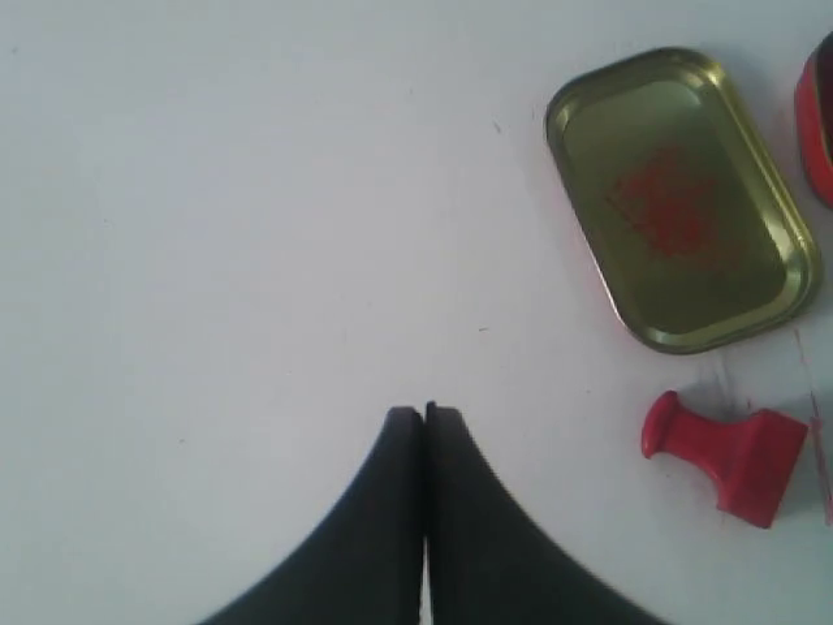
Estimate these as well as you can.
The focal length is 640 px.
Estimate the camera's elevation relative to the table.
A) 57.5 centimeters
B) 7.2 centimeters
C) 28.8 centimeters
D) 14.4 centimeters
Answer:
C
